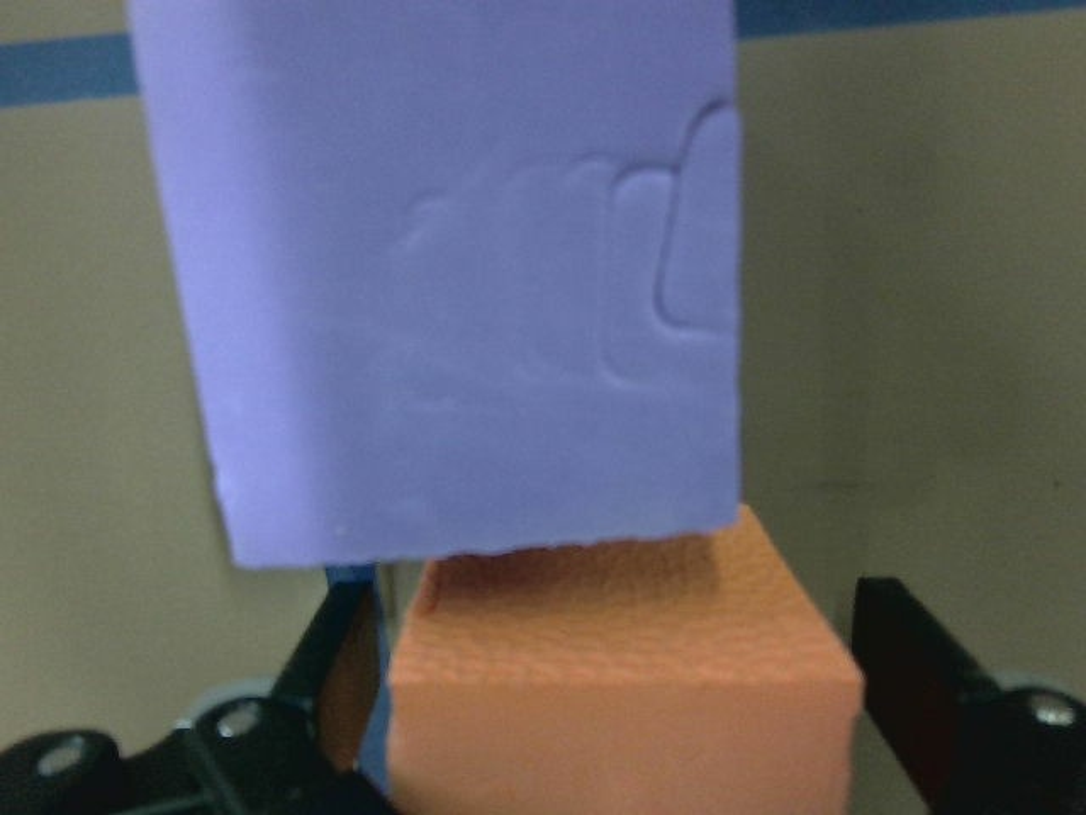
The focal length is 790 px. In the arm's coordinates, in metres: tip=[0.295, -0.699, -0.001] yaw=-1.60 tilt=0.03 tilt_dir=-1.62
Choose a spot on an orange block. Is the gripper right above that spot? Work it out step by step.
Orange block: pixel (620, 678)
Where the gripper would land: (614, 597)
Offset right in the picture ≈ -0.004 m
Offset up in the picture ≈ 0.019 m (measured in the arm's xy plane; from this camera angle, the point appears below the landing spot)
Picture right, in the arm's axes = (cos(yaw), sin(yaw)) = (cos(-1.60), sin(-1.60)) = (-0.029, -1.000)
Picture up, in the arm's axes = (-sin(yaw), cos(yaw)) = (1.000, -0.029)
Move = offset right × picture right + offset up × picture up = -0.004 × (-0.029, -1.000) + 0.019 × (1.000, -0.029) = (0.019, 0.003) m
Goal = tip + move = (0.295, -0.699) + (0.019, 0.003) = (0.314, -0.696) m
Length of the move = √(0.019² + 0.003²) = 0.019 m
Lined up (within 0.02 m)? 0.019 < 0.02, so yes
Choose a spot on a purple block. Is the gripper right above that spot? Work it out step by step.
Purple block: pixel (459, 272)
Where the gripper would land: (614, 597)
Offset right in the picture ≈ -0.020 m
Offset up in the picture ≈ 0.067 m
Picture right, in the arm's axes = (cos(yaw), sin(yaw)) = (cos(-1.60), sin(-1.60)) = (-0.029, -1.000)
Picture up, in the arm's axes = (-sin(yaw), cos(yaw)) = (1.000, -0.029)
Move = offset right × picture right + offset up × picture up = -0.020 × (-0.029, -1.000) + 0.067 × (1.000, -0.029) = (0.068, 0.018) m
Goal = tip + move = (0.295, -0.699) + (0.068, 0.018) = (0.363, -0.681) m
Length of the move = √(0.068² + 0.018²) = 0.070 m
Lined up (within 0.02 m)? 0.070 ≥ 0.02, so no
